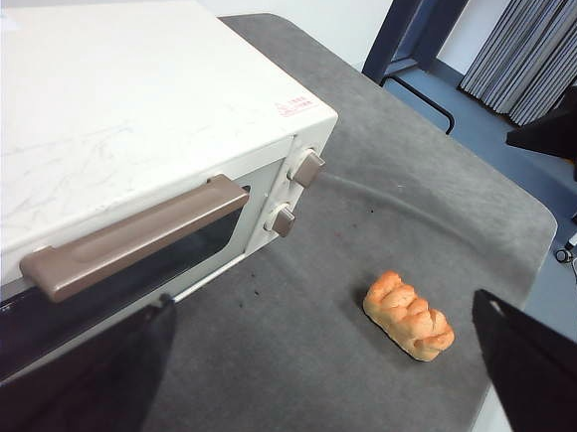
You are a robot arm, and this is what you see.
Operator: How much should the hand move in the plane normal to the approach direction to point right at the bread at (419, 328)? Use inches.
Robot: You'd move 3.9 inches to the right and 9.1 inches down.
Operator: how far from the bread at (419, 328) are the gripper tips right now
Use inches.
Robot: It measures 15.4 inches.
